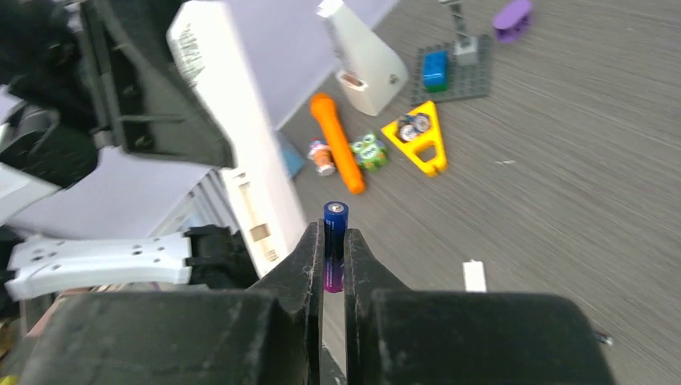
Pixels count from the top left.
From the camera's point of view, which is nearer: the spot at (326, 340) or the spot at (208, 113)?
A: the spot at (208, 113) B: the spot at (326, 340)

B

I need to know: is the spot at (163, 119) nearer the camera than the spot at (422, 139) is?
A: No B: Yes

B

How far off is the spot at (194, 158) from whoever took this picture?
A: 0.19 meters B: 0.11 meters

A

How far does the camera sit from the spot at (8, 243)?
A: 0.20 meters B: 0.41 meters

B

